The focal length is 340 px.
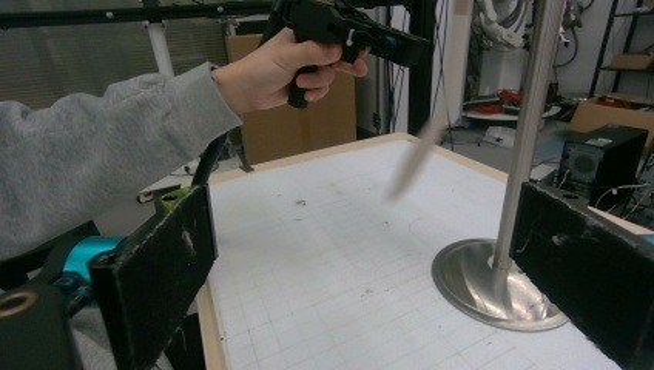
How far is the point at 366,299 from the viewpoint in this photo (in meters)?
0.359

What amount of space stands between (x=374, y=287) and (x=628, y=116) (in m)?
2.838

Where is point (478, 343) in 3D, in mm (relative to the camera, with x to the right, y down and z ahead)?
(138, 142, 301)

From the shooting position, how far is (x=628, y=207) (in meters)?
1.533

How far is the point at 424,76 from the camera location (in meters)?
1.313

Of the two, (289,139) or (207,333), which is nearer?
(207,333)

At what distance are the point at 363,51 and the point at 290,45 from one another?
2.80 inches

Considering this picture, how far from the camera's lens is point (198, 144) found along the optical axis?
1.112 ft

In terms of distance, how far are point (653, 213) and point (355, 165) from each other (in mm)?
1539

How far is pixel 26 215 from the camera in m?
0.303

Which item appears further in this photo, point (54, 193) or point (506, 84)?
point (506, 84)

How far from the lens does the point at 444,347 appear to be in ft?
0.981

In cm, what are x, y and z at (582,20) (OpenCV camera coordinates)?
(246.6, -159.0, 319.8)

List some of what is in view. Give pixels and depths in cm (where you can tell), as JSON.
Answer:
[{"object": "spatula", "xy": [417, 158]}, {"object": "stand pole", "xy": [526, 131], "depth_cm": 29.8}]

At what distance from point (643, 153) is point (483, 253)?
6.936 ft

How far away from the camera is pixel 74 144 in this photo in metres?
0.303

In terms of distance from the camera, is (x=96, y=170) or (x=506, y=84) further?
(x=506, y=84)

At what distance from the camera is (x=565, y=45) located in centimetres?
334.1
